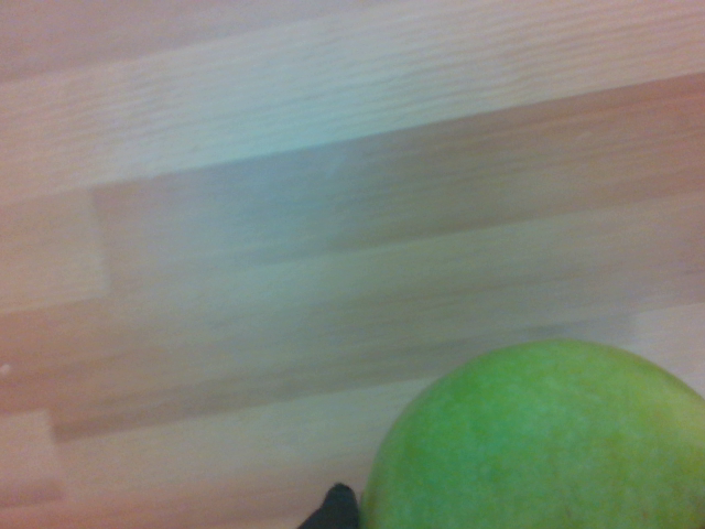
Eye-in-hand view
the spot at pixel (12, 56) depth (from camera): 26.5 centimeters
direct distance the spot at pixel (164, 489)–the spot at pixel (137, 140): 15.3 centimeters
depth reading for the spot at pixel (295, 429): 29.1 centimeters
the spot at pixel (137, 140) camera distance: 27.0 centimeters
